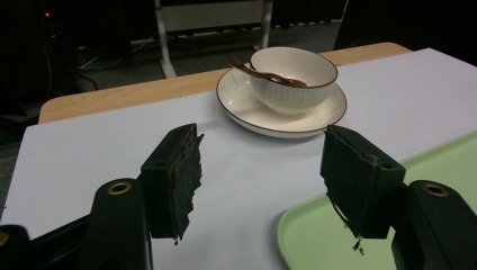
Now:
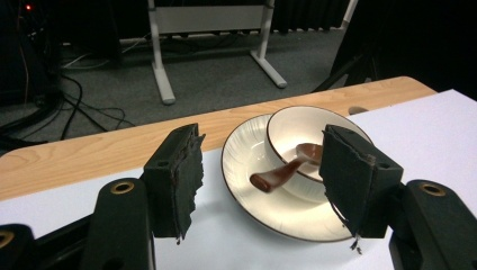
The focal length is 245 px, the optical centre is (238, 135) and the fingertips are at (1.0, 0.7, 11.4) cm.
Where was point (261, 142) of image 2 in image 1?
[249, 81]
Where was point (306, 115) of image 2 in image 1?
[295, 56]
